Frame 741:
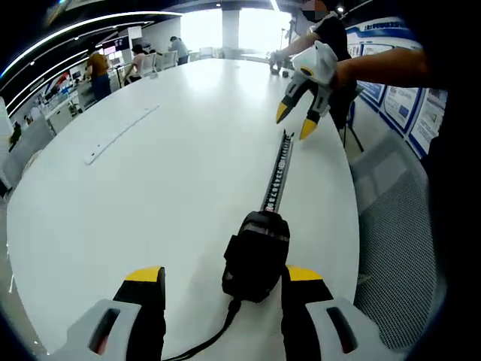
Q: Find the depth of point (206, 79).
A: Looking through the camera, point (206, 79) is about 25.6 inches away.
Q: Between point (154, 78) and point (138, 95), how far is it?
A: A straight line from point (138, 95) to point (154, 78) would be 15.0 inches long.
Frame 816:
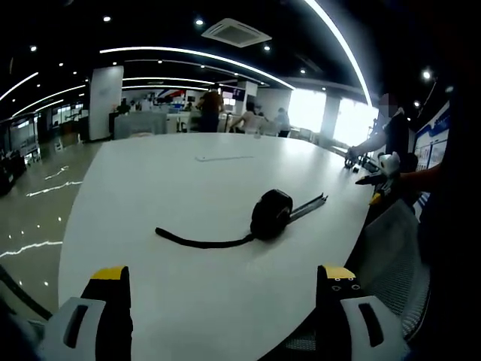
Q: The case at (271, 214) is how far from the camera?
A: The estimated depth of the case at (271, 214) from the camera is 10.5 inches.
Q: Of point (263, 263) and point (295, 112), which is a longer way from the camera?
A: Given point (263, 263) and point (295, 112), the farther one from the lens is point (295, 112).
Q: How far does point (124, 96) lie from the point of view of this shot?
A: From the viewpoint of this photo, point (124, 96) is 165.5 inches away.
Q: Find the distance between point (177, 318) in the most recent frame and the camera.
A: From the lens, point (177, 318) in the most recent frame is about 5.6 inches away.
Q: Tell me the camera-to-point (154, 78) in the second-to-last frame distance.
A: In camera coordinates, point (154, 78) in the second-to-last frame has a depth of 29.6 inches.
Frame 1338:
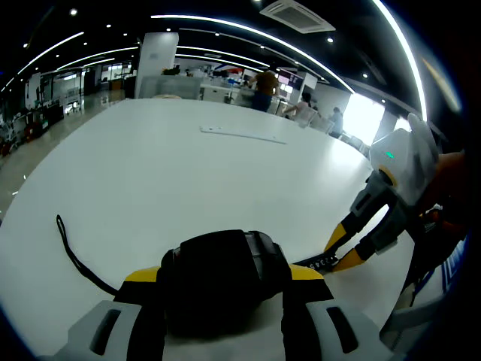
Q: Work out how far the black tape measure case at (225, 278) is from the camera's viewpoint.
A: From where the picture was taken, the black tape measure case at (225, 278) is about 2.8 inches away.
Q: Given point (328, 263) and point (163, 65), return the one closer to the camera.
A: Comparing how far point (328, 263) and point (163, 65) are from the camera, the nearer is point (328, 263).
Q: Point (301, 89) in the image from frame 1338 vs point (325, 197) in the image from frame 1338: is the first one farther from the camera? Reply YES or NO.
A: YES
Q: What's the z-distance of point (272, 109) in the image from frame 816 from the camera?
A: Measured from the camera, point (272, 109) in the image from frame 816 is 238.1 inches away.
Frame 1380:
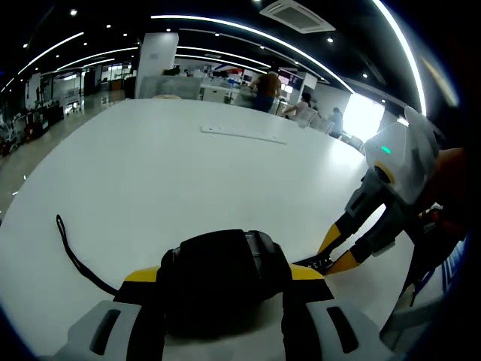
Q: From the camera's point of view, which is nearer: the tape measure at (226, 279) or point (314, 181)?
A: From the camera's viewpoint, the closer of the tape measure at (226, 279) and point (314, 181) is the tape measure at (226, 279).
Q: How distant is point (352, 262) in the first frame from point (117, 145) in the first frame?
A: The direct distance between point (117, 145) in the first frame and point (352, 262) in the first frame works out to 20.8 inches.
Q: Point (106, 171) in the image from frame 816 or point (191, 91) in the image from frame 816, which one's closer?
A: Of the two, point (191, 91) in the image from frame 816 and point (106, 171) in the image from frame 816, the one nearest the camera is point (106, 171) in the image from frame 816.
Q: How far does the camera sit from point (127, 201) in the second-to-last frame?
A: Relative to the camera, point (127, 201) in the second-to-last frame sits at a depth of 7.1 inches.
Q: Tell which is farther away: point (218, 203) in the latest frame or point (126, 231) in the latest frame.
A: As for point (218, 203) in the latest frame and point (126, 231) in the latest frame, the farther away is point (218, 203) in the latest frame.
